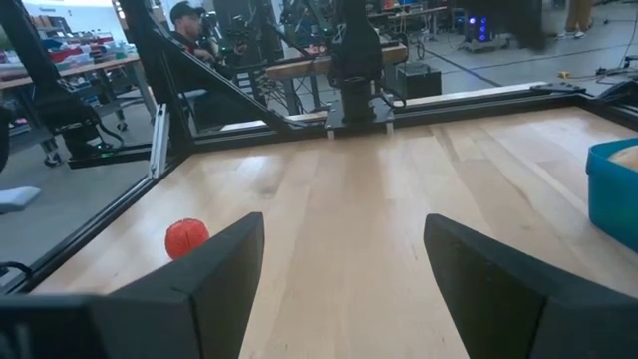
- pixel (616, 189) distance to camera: 24.7 cm
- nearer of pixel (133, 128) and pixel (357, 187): pixel (357, 187)
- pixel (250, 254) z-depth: 8.4 cm
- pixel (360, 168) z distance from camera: 47.1 cm
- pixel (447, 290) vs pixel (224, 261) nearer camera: pixel (224, 261)
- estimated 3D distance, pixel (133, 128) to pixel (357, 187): 416.9 cm
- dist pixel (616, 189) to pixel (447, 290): 24.4 cm
